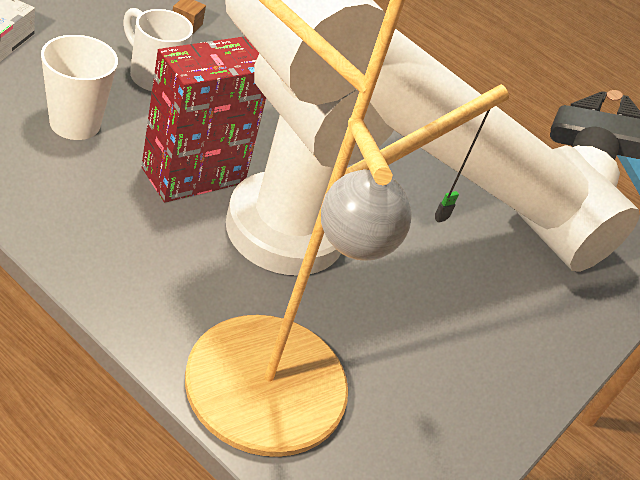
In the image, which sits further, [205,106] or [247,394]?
[205,106]

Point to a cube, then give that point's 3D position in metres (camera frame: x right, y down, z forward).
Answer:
(191, 12), at (-0.170, -0.301, 1.230)

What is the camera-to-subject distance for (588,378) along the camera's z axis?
99.0 centimetres

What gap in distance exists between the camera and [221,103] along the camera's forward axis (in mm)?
954

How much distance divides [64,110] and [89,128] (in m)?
0.039

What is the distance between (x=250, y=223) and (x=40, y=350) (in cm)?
87.1

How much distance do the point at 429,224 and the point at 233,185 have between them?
23.6 cm

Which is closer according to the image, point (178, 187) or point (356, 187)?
point (356, 187)

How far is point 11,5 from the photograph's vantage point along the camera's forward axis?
113.1cm

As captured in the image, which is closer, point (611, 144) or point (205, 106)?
point (205, 106)

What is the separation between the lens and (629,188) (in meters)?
2.491

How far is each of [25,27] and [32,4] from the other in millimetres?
89

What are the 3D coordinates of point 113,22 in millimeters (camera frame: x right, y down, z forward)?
(-273, -287, 1229)

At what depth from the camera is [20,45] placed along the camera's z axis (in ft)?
3.762

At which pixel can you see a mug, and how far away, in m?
(149, 45), 1.104 m

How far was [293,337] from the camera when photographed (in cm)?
91.4

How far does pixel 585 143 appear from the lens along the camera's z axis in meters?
1.139

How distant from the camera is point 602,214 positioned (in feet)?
3.394

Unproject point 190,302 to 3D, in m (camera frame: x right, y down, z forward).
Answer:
(-0.130, 0.063, 0.932)
